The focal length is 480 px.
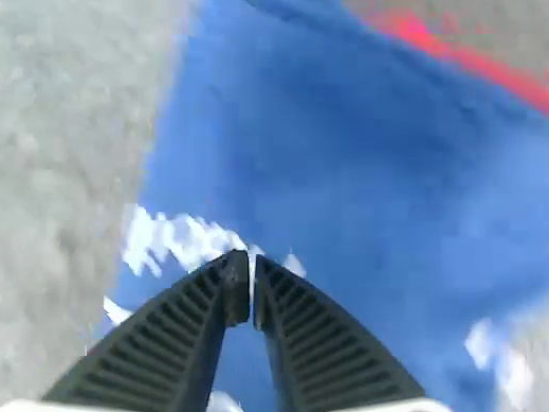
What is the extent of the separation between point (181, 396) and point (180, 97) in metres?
0.138

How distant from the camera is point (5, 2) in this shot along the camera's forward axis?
19.0cm

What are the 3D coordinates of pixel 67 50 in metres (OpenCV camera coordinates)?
(-0.086, -0.065, 0.196)

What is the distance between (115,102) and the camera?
0.202 m

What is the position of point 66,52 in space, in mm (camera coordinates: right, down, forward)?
(-87, -64, 196)

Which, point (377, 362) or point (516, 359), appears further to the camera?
point (516, 359)

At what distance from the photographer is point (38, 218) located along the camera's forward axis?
0.690 ft

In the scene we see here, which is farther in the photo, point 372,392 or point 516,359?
point 516,359

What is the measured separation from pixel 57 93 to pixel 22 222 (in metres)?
0.059

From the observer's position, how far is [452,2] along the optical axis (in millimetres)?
203

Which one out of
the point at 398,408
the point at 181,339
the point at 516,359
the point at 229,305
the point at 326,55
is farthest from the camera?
the point at 516,359

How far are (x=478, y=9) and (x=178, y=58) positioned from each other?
0.130m

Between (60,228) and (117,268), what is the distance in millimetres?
30

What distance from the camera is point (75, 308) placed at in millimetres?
220

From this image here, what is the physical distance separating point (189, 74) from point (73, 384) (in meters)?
0.139

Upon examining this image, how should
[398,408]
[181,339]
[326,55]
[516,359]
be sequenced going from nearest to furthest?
[398,408] < [181,339] < [326,55] < [516,359]

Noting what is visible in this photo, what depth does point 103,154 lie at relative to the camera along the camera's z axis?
8.13 inches

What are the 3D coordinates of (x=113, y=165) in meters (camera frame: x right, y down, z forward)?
(-0.070, -0.018, 0.208)

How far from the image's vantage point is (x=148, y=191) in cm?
20.9

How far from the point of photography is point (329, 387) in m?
0.087

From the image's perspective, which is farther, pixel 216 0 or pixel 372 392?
pixel 216 0

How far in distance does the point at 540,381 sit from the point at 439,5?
19.3 centimetres

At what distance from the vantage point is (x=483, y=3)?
0.204 metres
